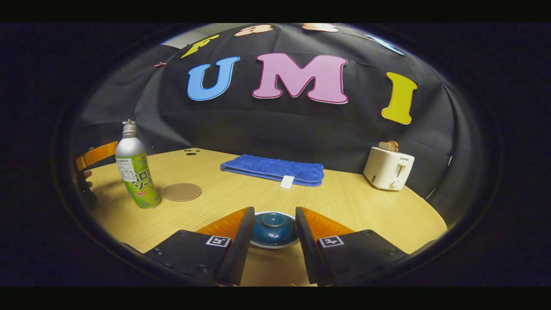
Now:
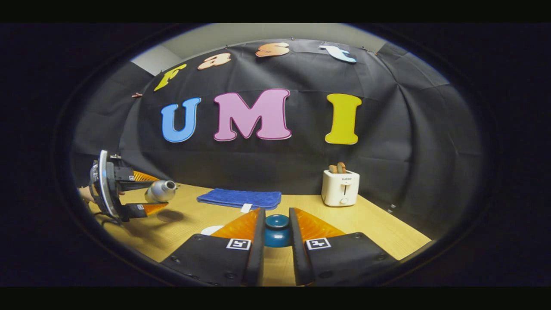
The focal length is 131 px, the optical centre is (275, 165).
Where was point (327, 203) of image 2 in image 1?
[376, 185]
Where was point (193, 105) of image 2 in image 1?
[230, 63]
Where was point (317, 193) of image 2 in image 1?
[360, 172]
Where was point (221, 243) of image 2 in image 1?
on the gripper
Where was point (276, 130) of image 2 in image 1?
[331, 93]
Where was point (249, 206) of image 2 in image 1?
[291, 179]
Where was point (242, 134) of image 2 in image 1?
[289, 92]
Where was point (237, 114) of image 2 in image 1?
[285, 72]
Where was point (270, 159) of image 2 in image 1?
[320, 125]
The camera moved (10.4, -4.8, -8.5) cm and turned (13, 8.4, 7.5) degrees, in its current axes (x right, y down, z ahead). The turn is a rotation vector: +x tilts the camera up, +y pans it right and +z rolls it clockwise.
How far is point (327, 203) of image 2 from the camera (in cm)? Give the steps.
Same point in image 1: (376, 185)
Lens distortion: too large to triangulate
Depth by eye ≈ 43.3 cm
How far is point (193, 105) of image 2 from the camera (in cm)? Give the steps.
Same point in image 1: (230, 63)
Lens distortion: too large to triangulate
Depth by eye ≈ 53.2 cm
